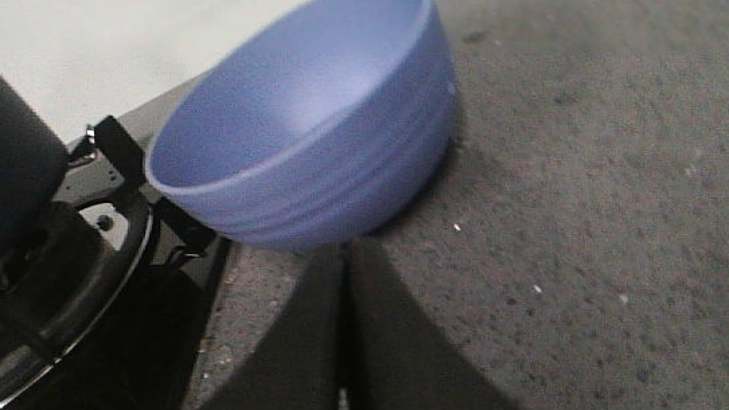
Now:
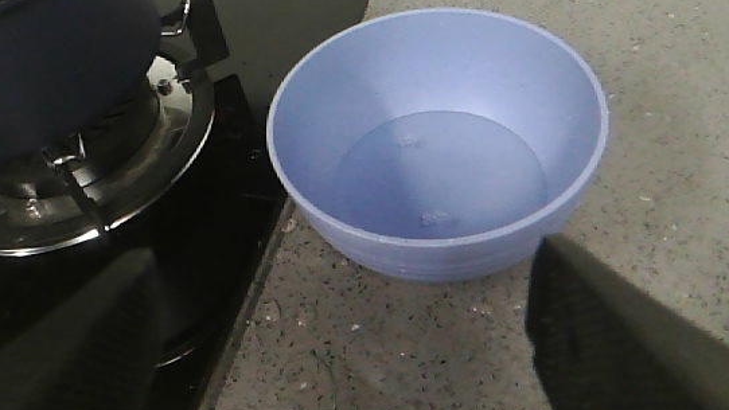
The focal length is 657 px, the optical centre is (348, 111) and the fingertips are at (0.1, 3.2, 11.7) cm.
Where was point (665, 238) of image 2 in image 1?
[577, 102]
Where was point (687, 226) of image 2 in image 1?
[596, 83]
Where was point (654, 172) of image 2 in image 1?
[551, 60]
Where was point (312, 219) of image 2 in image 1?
[197, 209]
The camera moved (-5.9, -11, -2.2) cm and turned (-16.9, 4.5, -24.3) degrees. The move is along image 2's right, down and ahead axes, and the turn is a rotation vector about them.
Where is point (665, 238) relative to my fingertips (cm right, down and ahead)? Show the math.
Same point in image 1: (577, 102)
Lens distortion: small
Corrected for the turn = (577, 102) rotated by (16.9, -4.5, 24.3) degrees = (551, -3)
Shift in y = -3 - 238 = -241 px
Pixels from centre = -3 - 111 = -114 px
Depth = (focal length * move down - pixels from centre * move ahead) / shift = (657 * (-11) - (-114) * (-2.2)) / (-241) = (-7227 - 250.8) / (-241) = -7477.8 / (-241) = 31.0 cm
Right of the camera ≈ 14.8 cm
Down from the camera ≈ 6.0 cm
From the fingertips = (right, down, depth) - fingertips = (14.8, 6.0, 31.0) - (0.1, 3.2, 11.7) = (14.7, 2.8, 19.3) cm
Between the fingers? no
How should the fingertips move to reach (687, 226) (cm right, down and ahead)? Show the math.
Same point in image 1: (596, 83)
Lens distortion: small
Corrected for the turn = (596, 83) rotated by (16.9, -4.5, 24.3) degrees = (577, -12)
Shift in y = -12 - 226 = -238 px
Pixels from centre = -12 - 111 = -123 px
Depth = (focal length * move down - pixels from centre * move ahead) / shift = (657 * (-11) - (-123) * (-2.2)) / (-238) = (-7227 - 270.6) / (-238) = -7497.6 / (-238) = 31.5 cm
Right of the camera ≈ 16.1 cm
Down from the camera ≈ 5.5 cm
From the fingertips = (right, down, depth) - fingertips = (16.1, 5.5, 31.5) - (0.1, 3.2, 11.7) = (16.0, 2.3, 19.8) cm
Between the fingers? no
